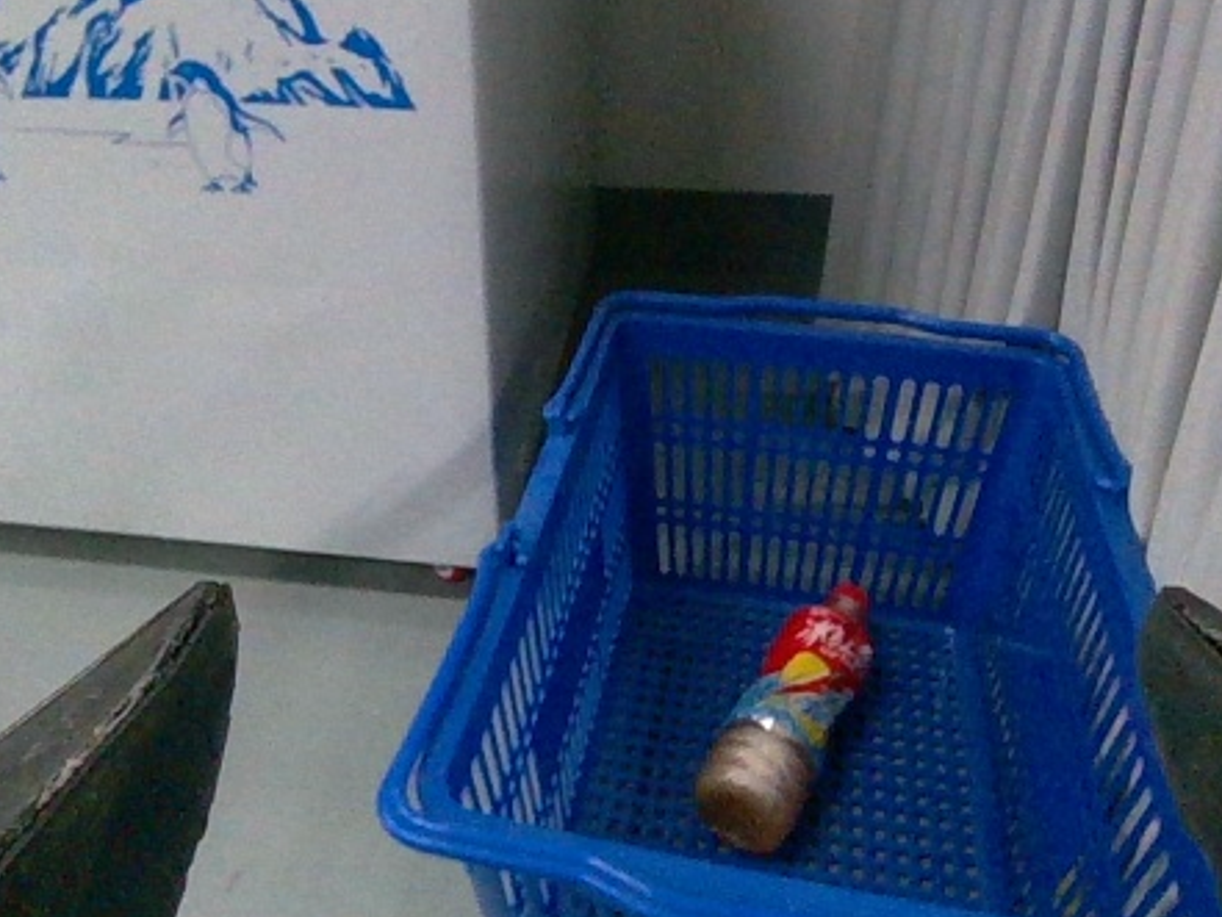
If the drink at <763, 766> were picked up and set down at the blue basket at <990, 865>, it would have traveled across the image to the right.
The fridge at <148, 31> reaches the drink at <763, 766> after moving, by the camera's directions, 13.4 inches to the right, 16.3 inches down and 1.7 inches forward.
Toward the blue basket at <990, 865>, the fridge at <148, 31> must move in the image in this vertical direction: down.
